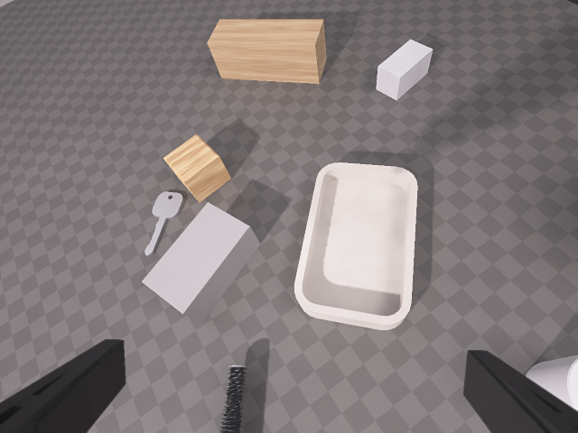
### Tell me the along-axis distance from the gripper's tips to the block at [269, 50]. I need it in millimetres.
224

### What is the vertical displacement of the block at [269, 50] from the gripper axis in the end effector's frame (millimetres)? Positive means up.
+155

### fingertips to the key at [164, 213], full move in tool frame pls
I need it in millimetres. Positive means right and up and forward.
(-103, +19, +176)

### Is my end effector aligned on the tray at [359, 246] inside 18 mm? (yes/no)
no

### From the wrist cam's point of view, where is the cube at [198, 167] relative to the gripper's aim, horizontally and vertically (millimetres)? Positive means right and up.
(-71, +55)

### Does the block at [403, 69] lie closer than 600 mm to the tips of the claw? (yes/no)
yes

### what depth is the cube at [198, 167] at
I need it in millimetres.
246

